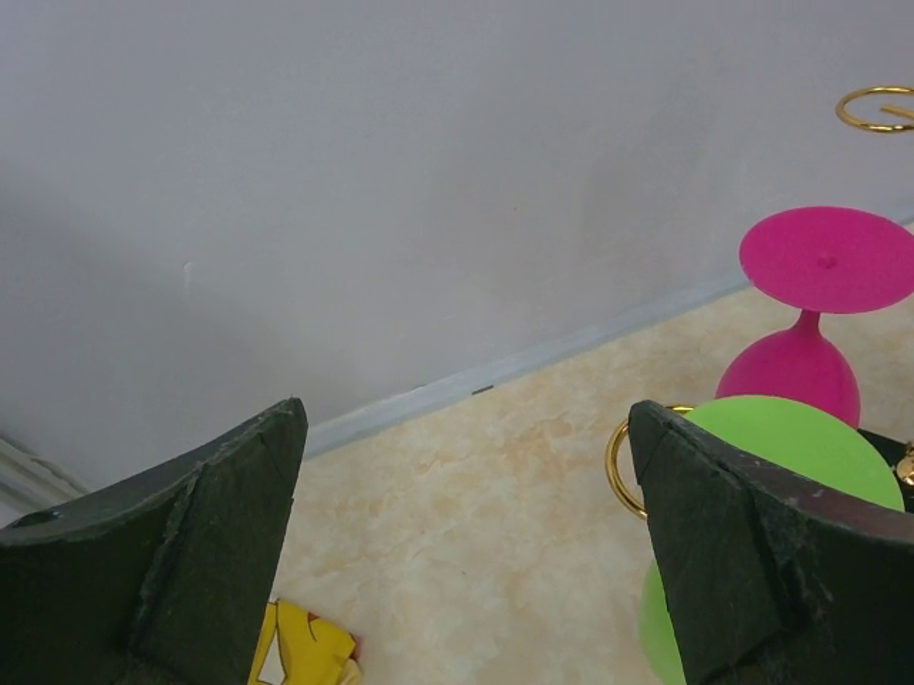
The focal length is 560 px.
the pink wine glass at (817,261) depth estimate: 260 millimetres
